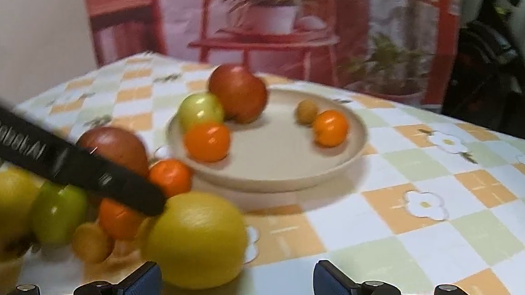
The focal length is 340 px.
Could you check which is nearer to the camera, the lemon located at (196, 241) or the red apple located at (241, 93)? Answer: Closer: the lemon
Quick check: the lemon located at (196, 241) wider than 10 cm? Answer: No
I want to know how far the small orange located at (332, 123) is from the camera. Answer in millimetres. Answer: Looks like 312 mm.
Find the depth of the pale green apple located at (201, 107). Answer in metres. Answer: I'd estimate 0.320 m.
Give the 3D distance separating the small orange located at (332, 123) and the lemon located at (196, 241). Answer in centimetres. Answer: approx 20.0 cm
